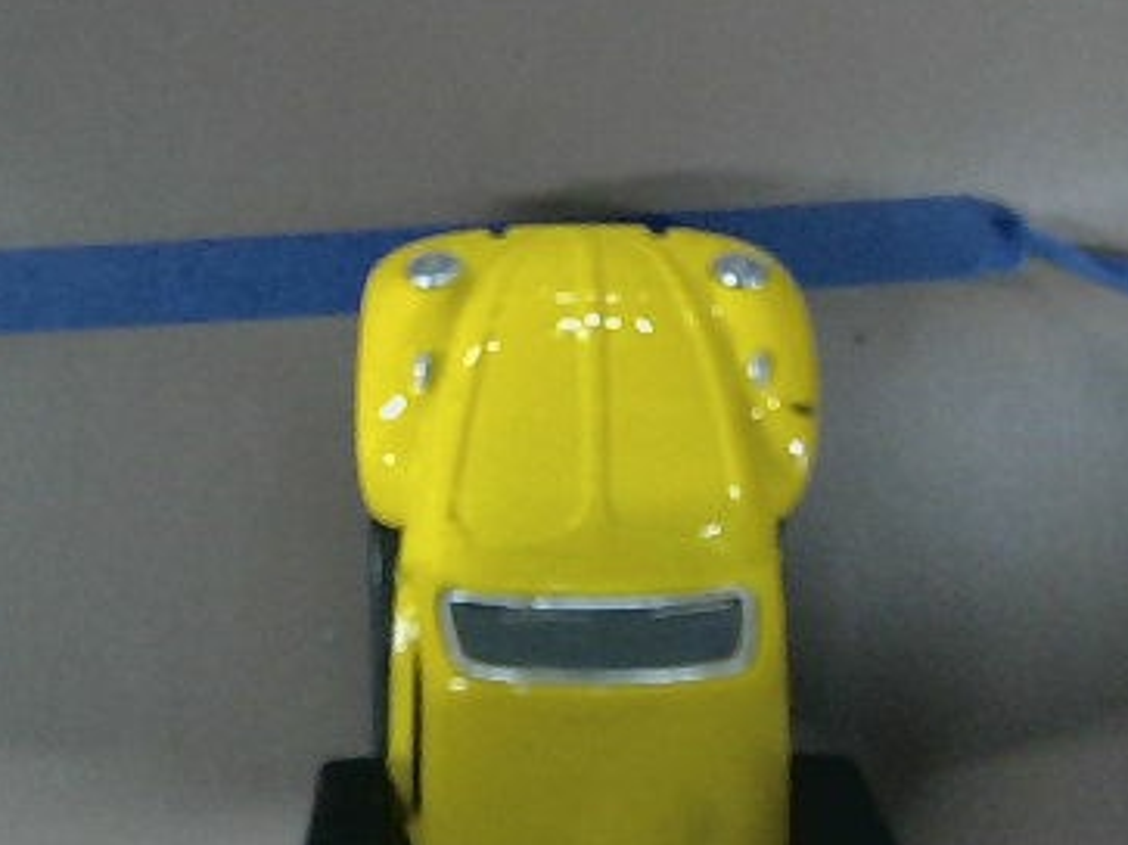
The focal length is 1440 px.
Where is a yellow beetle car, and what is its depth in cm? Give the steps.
Location: (588, 417)
Endpoints: (386, 638), (784, 638)
Size in pixels = 784 - 386 = 398 px
Real size: about 3.9 cm
Distance from the camera = focal length * real size / size in pixels = 1440 * 3.9 / 398 = 14.1 cm
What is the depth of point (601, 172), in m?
0.175
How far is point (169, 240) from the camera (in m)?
0.175
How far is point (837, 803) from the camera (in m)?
0.146
